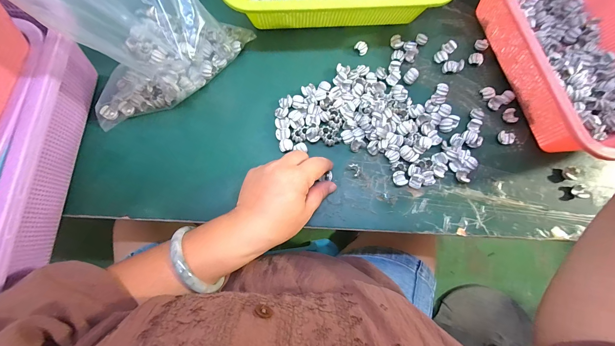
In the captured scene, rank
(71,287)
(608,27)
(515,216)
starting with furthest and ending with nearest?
(608,27), (515,216), (71,287)

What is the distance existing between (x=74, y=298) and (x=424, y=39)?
447 mm

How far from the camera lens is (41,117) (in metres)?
0.231

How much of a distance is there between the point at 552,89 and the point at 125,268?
44.2 cm

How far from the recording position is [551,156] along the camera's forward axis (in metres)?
0.319

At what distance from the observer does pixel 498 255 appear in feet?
3.170

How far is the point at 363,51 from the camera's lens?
34.5 centimetres

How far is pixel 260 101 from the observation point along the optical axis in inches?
13.18

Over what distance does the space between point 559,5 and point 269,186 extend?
1.492 ft

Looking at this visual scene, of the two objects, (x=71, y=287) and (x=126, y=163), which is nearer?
(x=71, y=287)

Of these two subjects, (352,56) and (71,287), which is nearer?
(71,287)

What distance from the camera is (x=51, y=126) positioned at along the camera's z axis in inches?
9.52

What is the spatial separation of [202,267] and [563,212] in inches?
15.71

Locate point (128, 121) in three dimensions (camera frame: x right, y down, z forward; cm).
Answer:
(-22.0, -6.4, 32.3)

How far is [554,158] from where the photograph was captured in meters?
0.318

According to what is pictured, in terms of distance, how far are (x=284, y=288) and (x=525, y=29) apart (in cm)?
36.2

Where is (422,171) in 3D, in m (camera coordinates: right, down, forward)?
(0.133, -0.002, 0.304)

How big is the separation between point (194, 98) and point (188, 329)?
10.39 inches

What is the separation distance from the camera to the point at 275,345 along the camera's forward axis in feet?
0.532

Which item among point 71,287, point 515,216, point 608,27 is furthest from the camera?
point 608,27

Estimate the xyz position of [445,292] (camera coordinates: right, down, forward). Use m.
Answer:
(0.512, 0.442, 0.972)

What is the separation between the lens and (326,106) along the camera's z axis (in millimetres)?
319
